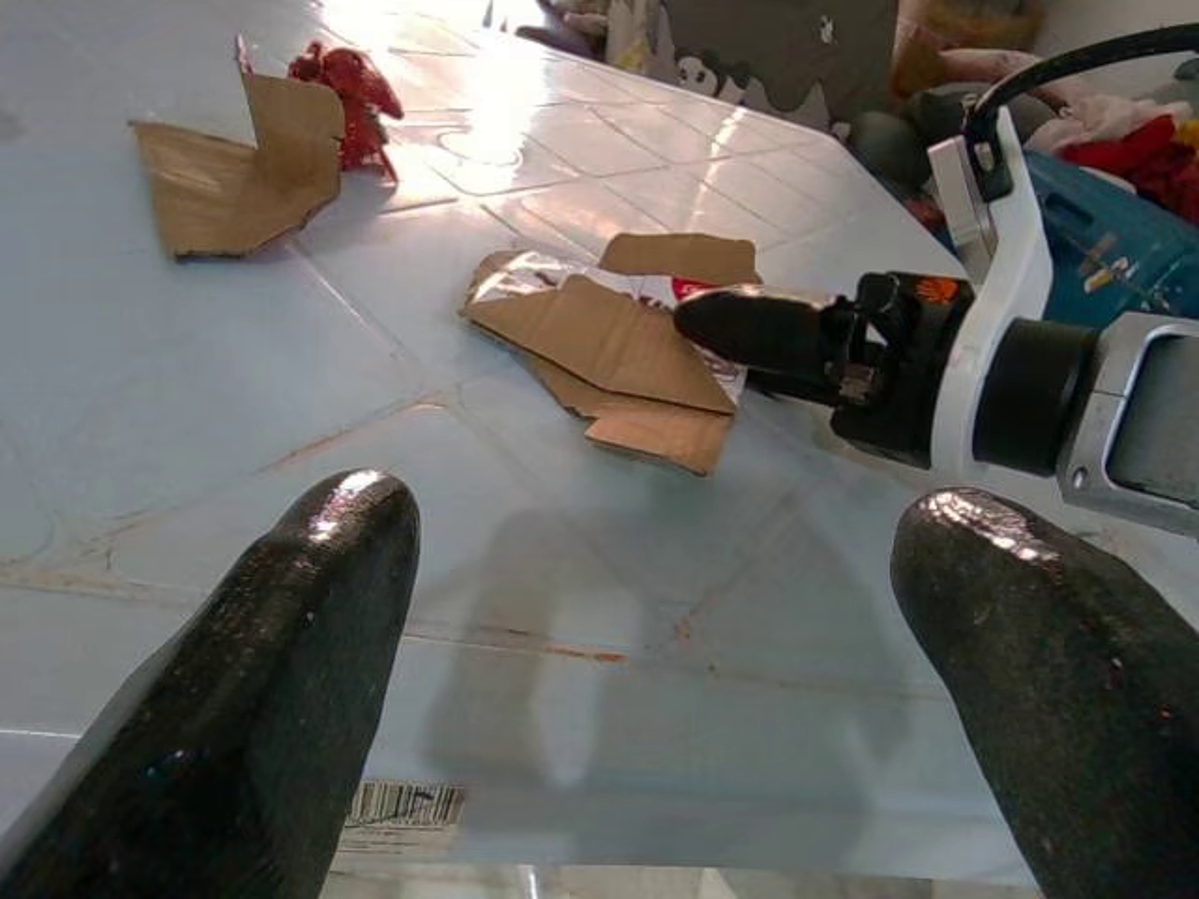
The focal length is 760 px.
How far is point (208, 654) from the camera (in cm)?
6.4
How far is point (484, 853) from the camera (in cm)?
16.5
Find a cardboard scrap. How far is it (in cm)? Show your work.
Position in the image: (227, 197)
Edge pixels: (153, 205), (341, 112)
Apparent size = √((341 − 153)² + (205 − 112)²) = 210 px
Real size ≈ 7.8 cm
Distance from the camera = focal length × real size ÷ apparent size = 760 × 7.8 ÷ 210 = 28.2 cm
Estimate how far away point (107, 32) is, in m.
0.417
